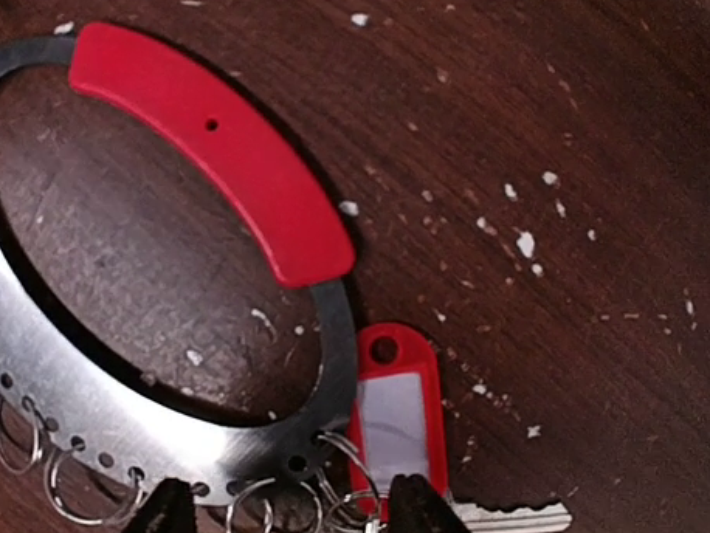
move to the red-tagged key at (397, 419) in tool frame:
2.4 cm to the right / 0.4 cm up / 1.9 cm forward
